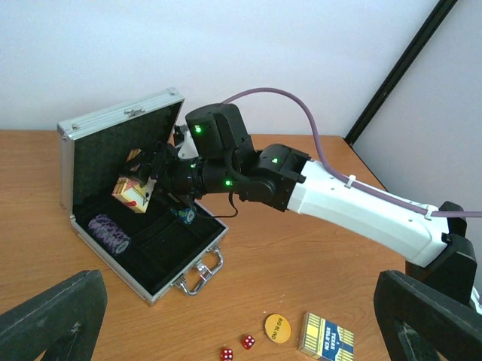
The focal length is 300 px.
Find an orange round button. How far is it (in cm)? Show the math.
Pixel: (277, 329)
Endpoints: (264, 328), (291, 328)
Size in the image = 291 - 264 = 27 px
True size ≈ 4.9 cm
Depth = focal length × true size / size in the image = 300 × 4.9 / 27 = 54.4 cm
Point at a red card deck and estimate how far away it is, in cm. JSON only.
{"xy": [134, 192], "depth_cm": 47.6}
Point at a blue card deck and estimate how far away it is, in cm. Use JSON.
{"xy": [325, 336], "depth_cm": 50.8}
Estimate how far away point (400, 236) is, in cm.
33.8
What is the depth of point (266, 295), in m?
0.55
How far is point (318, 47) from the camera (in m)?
0.78
